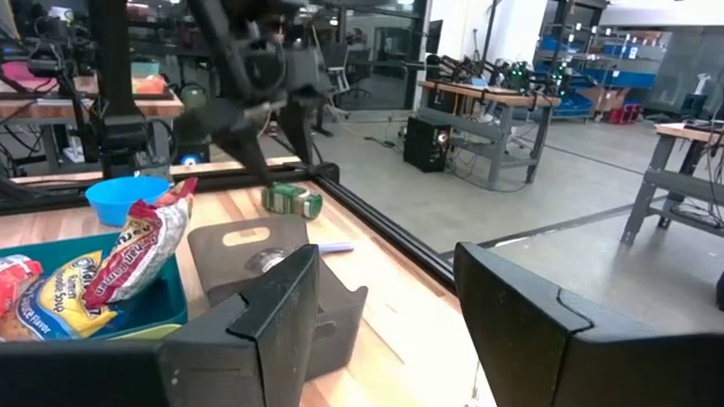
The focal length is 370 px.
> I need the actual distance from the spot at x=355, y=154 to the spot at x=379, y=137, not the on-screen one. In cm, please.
72.4 cm
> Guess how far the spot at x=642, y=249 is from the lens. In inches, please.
98.9 in
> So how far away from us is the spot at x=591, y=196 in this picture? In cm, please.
335.4 cm
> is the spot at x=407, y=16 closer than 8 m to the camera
yep
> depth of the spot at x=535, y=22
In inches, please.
177.9 in
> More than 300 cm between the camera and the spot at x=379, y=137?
yep
